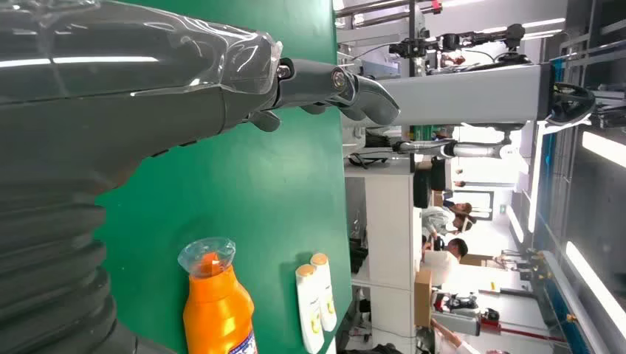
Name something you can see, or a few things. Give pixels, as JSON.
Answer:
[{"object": "bottle", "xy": [217, 305]}]

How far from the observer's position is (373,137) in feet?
7.51
